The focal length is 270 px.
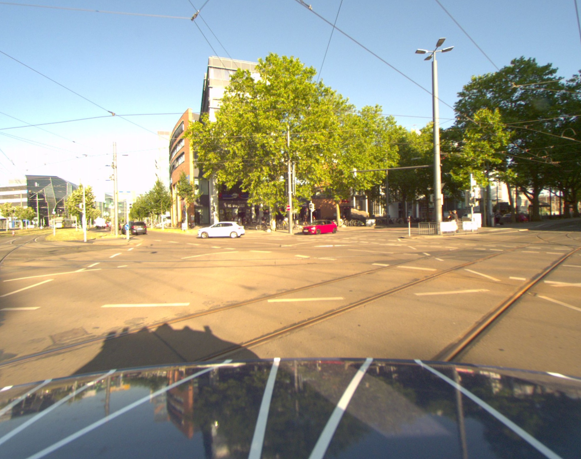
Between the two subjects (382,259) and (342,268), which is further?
(382,259)

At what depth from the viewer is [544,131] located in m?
31.7

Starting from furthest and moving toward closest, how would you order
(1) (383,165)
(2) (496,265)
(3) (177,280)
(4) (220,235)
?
(1) (383,165) → (4) (220,235) → (2) (496,265) → (3) (177,280)

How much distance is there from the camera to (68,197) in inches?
1605

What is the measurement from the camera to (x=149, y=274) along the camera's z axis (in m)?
8.39

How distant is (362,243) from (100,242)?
1969 centimetres

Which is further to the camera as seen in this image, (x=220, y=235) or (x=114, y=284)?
(x=220, y=235)

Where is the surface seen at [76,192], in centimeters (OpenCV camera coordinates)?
(-2720, -470, 3319)

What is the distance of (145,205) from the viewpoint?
49.7m

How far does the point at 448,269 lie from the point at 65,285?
35.9 ft

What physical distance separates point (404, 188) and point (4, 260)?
55953 millimetres

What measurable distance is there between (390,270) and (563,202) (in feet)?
236

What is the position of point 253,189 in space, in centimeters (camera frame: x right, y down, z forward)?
(-435, -466, 3141)

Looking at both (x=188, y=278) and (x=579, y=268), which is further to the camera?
(x=579, y=268)

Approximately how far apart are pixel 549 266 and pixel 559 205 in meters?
74.0

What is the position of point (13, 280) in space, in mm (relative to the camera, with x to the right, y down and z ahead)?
(-8460, 1536, 7965)

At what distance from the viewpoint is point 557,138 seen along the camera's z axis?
35.9 meters

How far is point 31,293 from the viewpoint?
6269mm

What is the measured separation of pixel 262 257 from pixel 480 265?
305 inches

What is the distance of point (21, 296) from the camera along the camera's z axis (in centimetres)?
612

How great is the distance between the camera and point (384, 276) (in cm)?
784

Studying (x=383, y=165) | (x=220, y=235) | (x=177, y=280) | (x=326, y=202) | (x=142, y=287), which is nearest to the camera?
(x=142, y=287)

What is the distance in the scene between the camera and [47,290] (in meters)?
6.60
